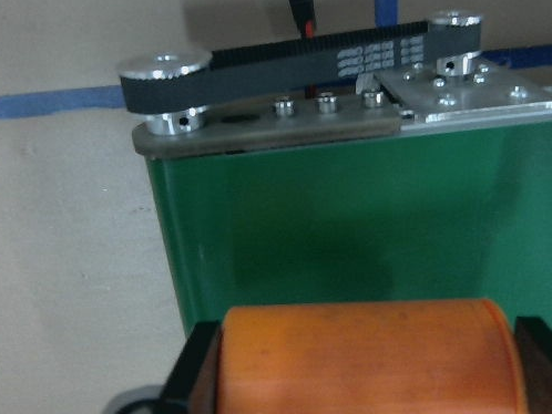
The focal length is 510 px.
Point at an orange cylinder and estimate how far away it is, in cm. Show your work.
Location: (408, 358)
Edge pixels: (221, 356), (518, 356)
Size in the image = 518 - 221 = 297 px
Physical size ≈ 7.5 cm
Depth = focal length · physical size / size in the image = 510 · 7.5 / 297 = 12.9 cm
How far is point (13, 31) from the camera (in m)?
0.199
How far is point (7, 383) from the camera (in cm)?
26.6
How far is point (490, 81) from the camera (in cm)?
19.0
